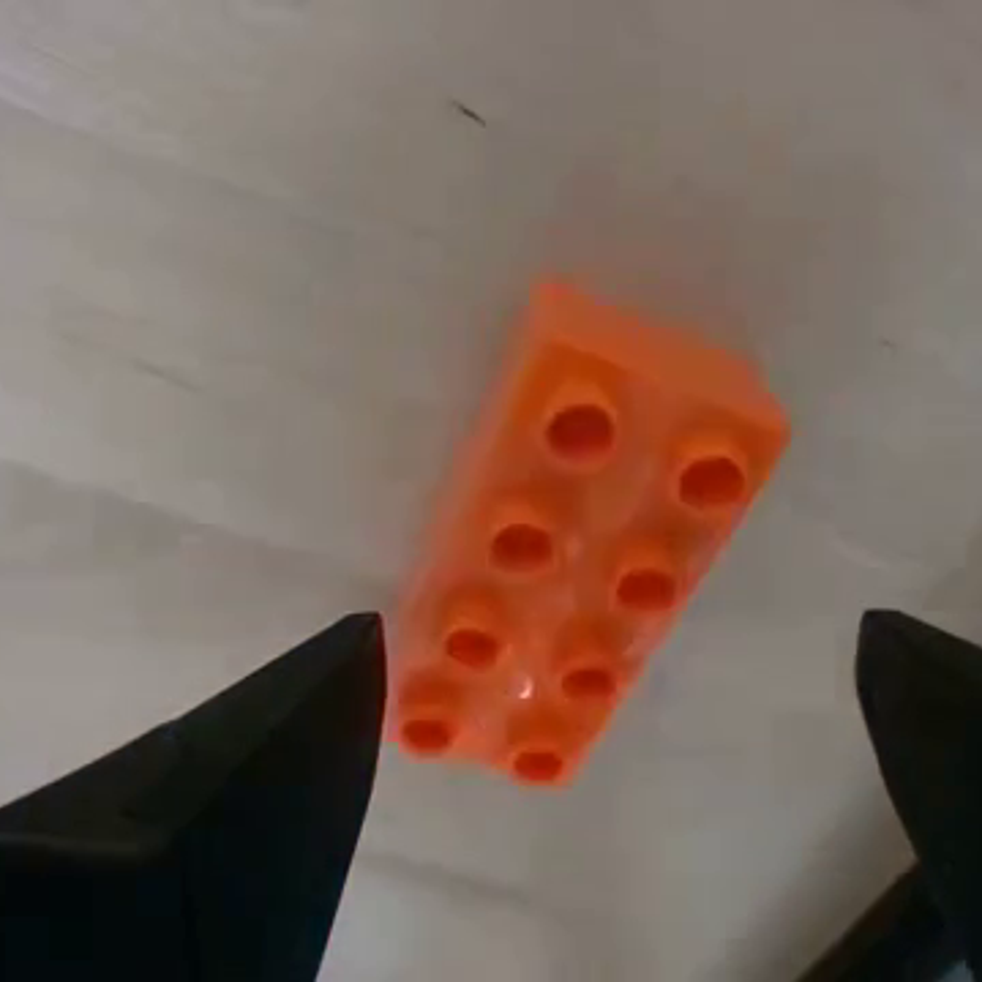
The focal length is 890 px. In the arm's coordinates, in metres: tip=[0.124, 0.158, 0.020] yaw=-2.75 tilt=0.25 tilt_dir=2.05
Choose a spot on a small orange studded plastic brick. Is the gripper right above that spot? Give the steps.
Small orange studded plastic brick: at (623, 451)
Where the gripper would land: (613, 605)
Error right in the picture: about 0.000 m
Error up in the picture: about 0.022 m
Picture right, in the arm's axes = (cos(yaw), sin(yaw)) = (cos(-2.75), sin(-2.75)) = (-0.924, -0.382)
Picture up, in the arm's axes = (-sin(yaw), cos(yaw)) = (0.382, -0.924)
Move = error right * picture right + error up * picture up = 0.000 * (-0.924, -0.382) + 0.022 * (0.382, -0.924) = (0.008, -0.020) m
Target = tip + move = (0.124, 0.158) + (0.008, -0.020) = (0.132, 0.138) m
Length of the move = sqrt(0.008^2 + (-0.020)^2) = 0.022 m
Lined up (within 0.02 m)? 0.022 >= 0.02, so no
